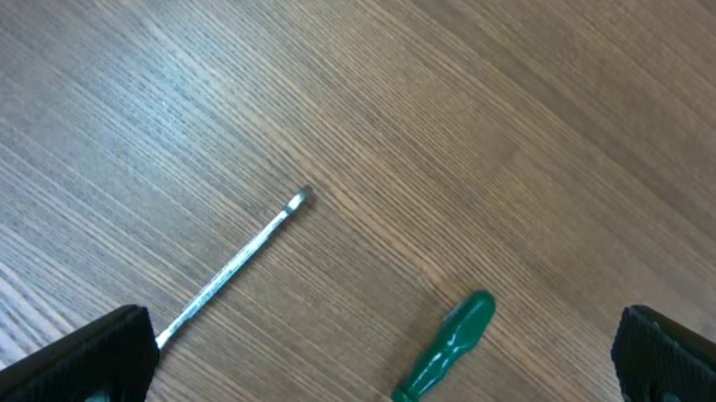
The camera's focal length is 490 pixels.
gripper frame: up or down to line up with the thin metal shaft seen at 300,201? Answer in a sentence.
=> For pointing at the thin metal shaft seen at 300,201, the required vertical shift in the gripper's frame is down.
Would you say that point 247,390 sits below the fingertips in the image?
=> Yes.
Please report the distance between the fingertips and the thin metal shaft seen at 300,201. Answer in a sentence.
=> From the end effector fingertips to the thin metal shaft seen at 300,201 it is 170 mm.
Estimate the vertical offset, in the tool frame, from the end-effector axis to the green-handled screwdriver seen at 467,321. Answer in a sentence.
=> For the arm to point straight at the green-handled screwdriver seen at 467,321, its up/down shift in the gripper's frame is 119 mm down.
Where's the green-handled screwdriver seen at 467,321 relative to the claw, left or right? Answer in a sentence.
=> To reach the green-handled screwdriver seen at 467,321, the hand has to go right.
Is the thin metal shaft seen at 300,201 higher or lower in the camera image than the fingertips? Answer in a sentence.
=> The thin metal shaft seen at 300,201 is higher in the camera image.
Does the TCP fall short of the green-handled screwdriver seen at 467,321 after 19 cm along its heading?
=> no
